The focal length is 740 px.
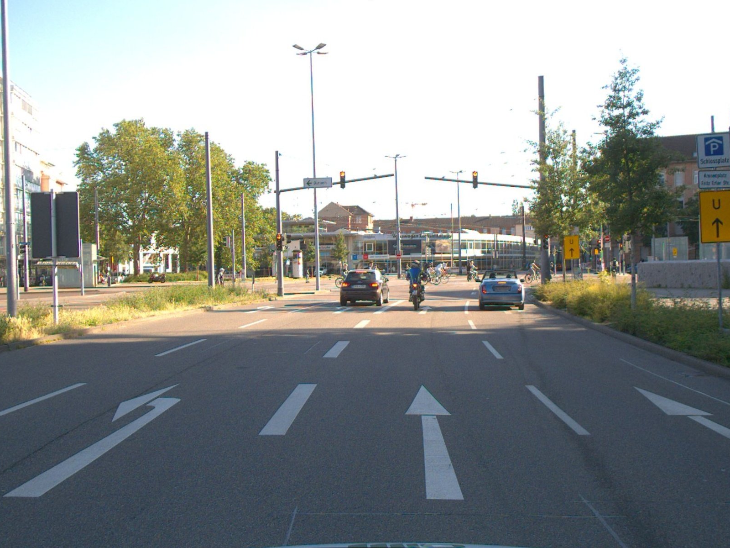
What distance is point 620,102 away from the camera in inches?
733

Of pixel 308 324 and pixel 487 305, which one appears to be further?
pixel 487 305

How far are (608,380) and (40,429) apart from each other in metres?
7.30

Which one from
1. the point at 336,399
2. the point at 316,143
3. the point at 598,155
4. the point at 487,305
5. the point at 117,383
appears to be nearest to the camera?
the point at 336,399

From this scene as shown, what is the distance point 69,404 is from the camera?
8598mm

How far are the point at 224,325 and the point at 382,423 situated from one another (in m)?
12.6

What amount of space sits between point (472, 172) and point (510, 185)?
2.09 metres

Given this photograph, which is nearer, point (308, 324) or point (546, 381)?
point (546, 381)

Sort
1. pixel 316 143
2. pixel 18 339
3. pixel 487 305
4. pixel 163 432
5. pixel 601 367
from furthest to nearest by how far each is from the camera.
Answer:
pixel 316 143 > pixel 487 305 > pixel 18 339 > pixel 601 367 > pixel 163 432

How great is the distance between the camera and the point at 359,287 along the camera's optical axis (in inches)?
1153

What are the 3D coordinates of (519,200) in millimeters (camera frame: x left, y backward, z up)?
(-6497, -30827, 2927)

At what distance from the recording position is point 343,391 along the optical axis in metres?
9.47

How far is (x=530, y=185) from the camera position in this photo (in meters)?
31.3

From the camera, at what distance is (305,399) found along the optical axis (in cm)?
876

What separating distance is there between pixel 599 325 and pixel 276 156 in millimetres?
23824

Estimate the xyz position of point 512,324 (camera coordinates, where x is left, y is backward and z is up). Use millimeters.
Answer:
(-4018, -20119, -1303)

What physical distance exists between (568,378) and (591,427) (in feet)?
10.7

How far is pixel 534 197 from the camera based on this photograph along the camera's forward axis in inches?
1237

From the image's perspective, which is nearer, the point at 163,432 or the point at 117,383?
the point at 163,432

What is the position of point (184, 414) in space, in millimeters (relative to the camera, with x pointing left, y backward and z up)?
(1928, -7877, -1432)

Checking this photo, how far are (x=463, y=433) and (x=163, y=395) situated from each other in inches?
157

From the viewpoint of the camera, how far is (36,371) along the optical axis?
1122cm

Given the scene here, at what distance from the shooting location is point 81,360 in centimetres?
1267
